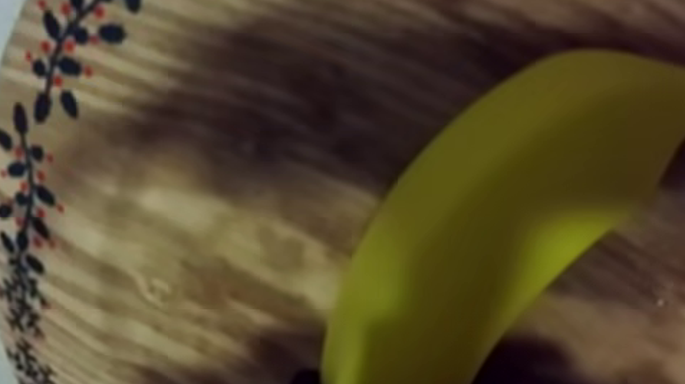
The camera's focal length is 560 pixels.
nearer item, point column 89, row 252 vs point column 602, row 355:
Point column 602, row 355.
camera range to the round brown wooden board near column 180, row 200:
0.162 metres.
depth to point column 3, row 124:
0.171 metres.
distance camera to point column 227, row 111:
0.147 metres.
